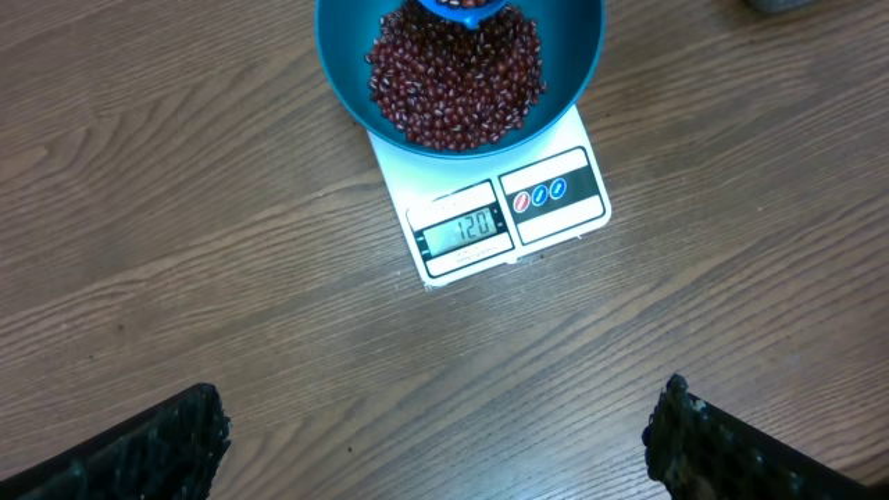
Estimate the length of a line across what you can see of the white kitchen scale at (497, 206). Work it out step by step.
True size ~ 15.2 cm
Opposite edges: (397, 212), (591, 148)
Size in the image = sqrt((591 - 397)**2 + (212 - 148)**2) = 204 px
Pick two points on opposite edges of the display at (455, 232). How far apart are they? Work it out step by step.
True size ~ 5.2 cm
Opposite edges: (427, 244), (492, 219)
Size in the image = sqrt((492 - 427)**2 + (244 - 219)**2) = 70 px
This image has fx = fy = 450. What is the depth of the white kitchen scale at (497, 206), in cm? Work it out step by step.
Distance from the camera = focal length * true size / size in the image = 450 * 15.2 / 204 = 33.5 cm
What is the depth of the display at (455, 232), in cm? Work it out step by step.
Distance from the camera = focal length * true size / size in the image = 450 * 5.2 / 70 = 33.4 cm
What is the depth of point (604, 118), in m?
0.357
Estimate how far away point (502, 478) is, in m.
0.348
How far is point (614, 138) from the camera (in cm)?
35.7
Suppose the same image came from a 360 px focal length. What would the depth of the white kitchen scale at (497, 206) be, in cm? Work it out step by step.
Distance from the camera = focal length * true size / size in the image = 360 * 15.2 / 204 = 26.8 cm
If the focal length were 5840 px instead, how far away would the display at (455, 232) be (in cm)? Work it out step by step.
Distance from the camera = focal length * true size / size in the image = 5840 * 5.2 / 70 = 433.8 cm
